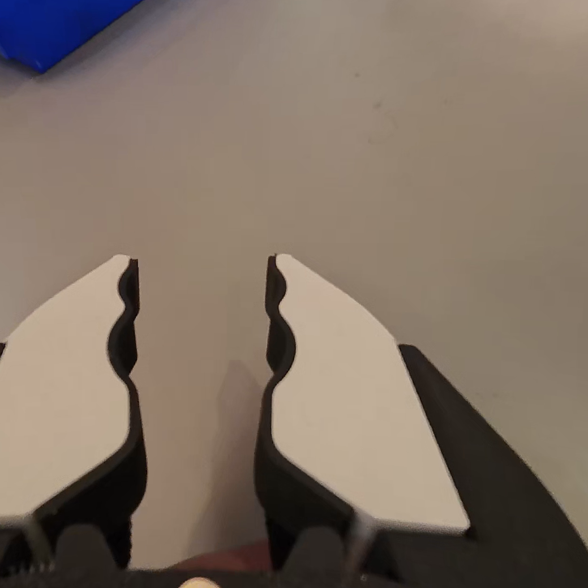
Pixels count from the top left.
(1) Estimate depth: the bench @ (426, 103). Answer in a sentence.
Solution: From where the picture was taken, the bench @ (426, 103) is about 26.4 centimetres away.
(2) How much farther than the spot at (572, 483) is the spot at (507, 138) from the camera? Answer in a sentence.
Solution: Relative to the camera, the spot at (507, 138) is deeper than the spot at (572, 483) by 8.3 centimetres.
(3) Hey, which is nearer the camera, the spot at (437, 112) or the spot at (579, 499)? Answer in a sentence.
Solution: Between the spot at (437, 112) and the spot at (579, 499), the one that comes first in depth is the spot at (579, 499).
